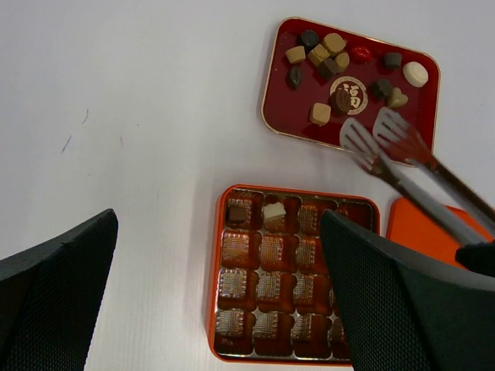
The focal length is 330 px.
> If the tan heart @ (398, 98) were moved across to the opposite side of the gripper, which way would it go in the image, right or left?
left
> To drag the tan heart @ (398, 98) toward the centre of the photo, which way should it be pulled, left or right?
left
